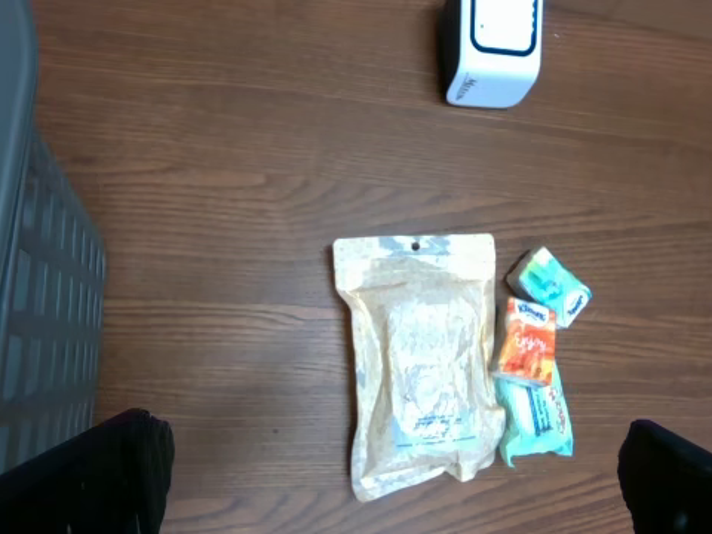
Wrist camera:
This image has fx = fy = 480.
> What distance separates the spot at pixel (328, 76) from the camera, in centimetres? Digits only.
49.4
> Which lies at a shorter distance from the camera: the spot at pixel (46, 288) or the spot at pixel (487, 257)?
spot at pixel (46, 288)
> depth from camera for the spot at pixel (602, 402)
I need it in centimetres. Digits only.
48.9
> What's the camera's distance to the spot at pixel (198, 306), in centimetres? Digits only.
43.0
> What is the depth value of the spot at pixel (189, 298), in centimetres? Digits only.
43.0
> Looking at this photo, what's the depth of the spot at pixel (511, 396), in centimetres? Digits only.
44.4
